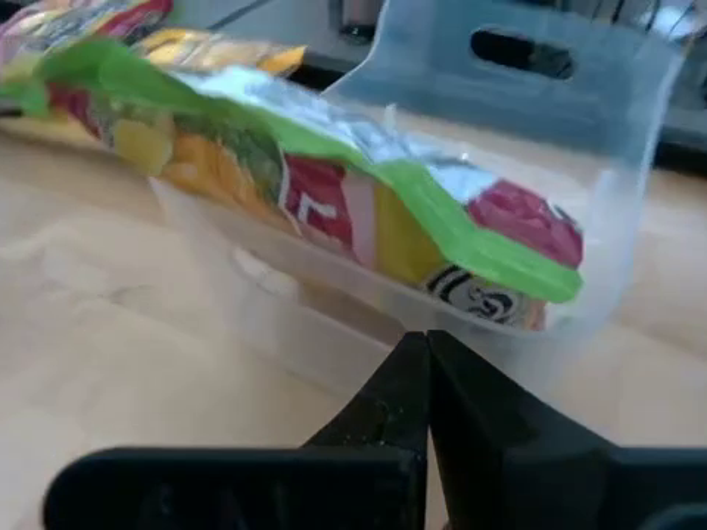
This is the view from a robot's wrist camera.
> Estimate the camera's range to point (164, 345). [m] Reply in plain English.
Estimated at 0.200 meters.
> Tell me how far into the scene point (171, 228) sits, measured from the camera. [m] Reply in plain English.
Roughly 0.255 meters from the viewpoint.
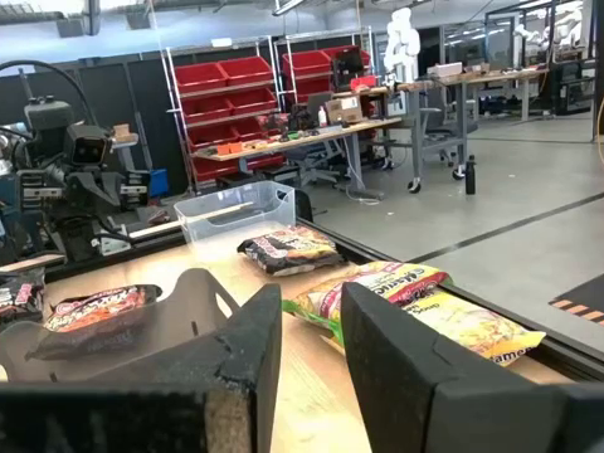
> Estimate the camera's range to point (438, 308). [m] Reply in plain English.
Estimated at 0.382 meters.
> Tell me how far into the scene point (169, 91) sits, measured from the camera. [m] Reply in plain English.
Roughly 4.173 meters from the viewpoint.
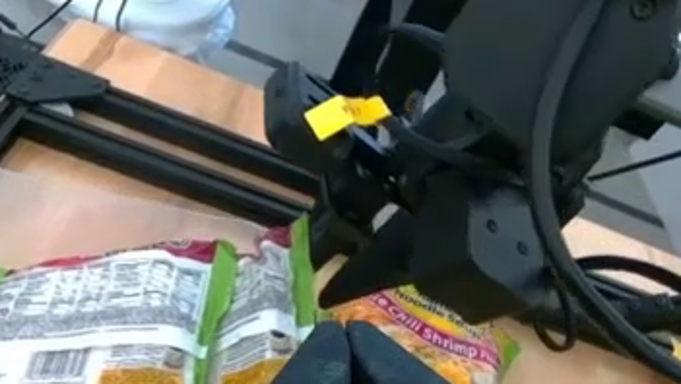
> Estimate the camera's range to point (35, 22). [m] Reply in plain English.
Estimated at 1.070 meters.
> Tell me how far into the scene point (635, 222) sits, measured from the camera. [m] Reply in plain English.
Roughly 2.550 meters from the viewpoint.
